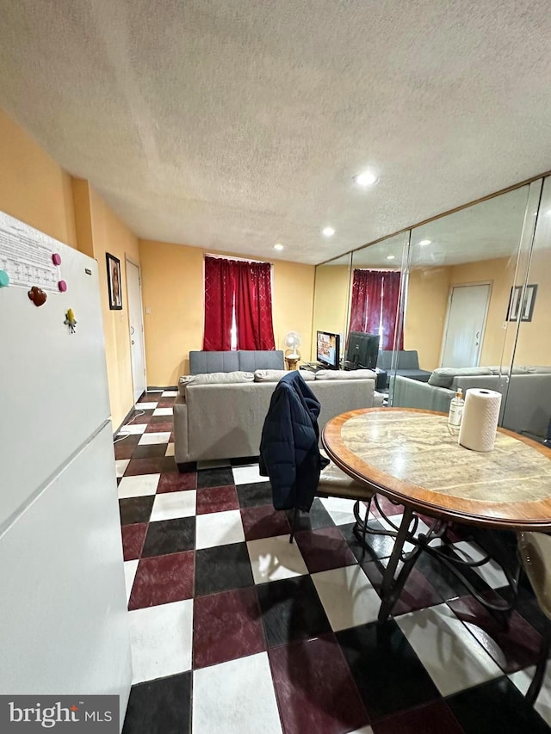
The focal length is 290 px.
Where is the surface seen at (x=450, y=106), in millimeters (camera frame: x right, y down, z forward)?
(818, -1219, 1332)

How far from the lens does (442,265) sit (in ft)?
13.7

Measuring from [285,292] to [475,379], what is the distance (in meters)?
3.38

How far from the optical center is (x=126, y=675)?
3.07ft

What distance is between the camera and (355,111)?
4.57 feet

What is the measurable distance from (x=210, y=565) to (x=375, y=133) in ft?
8.11

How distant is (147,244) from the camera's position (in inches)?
167

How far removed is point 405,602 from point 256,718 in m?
0.78

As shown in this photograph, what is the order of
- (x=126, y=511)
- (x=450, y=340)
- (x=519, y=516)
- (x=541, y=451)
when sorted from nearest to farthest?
(x=519, y=516) < (x=541, y=451) < (x=126, y=511) < (x=450, y=340)

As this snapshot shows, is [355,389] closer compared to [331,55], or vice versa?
[331,55]

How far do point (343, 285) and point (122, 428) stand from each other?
3.93 meters

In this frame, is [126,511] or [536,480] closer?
[536,480]

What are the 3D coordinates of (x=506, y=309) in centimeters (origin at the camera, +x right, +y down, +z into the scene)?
(211, -53, 260)

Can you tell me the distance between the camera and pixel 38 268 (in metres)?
0.56

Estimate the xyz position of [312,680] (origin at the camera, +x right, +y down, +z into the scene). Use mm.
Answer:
(138, 1153, 1049)

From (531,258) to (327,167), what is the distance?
5.95ft

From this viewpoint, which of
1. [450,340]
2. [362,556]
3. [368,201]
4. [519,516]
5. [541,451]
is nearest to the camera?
[519,516]

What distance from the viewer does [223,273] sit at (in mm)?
4695

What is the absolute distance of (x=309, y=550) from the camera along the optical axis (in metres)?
1.61

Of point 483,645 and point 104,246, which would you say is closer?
point 483,645

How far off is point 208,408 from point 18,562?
181cm

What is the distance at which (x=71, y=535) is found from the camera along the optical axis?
0.63 m

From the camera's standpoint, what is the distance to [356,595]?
1.36 m
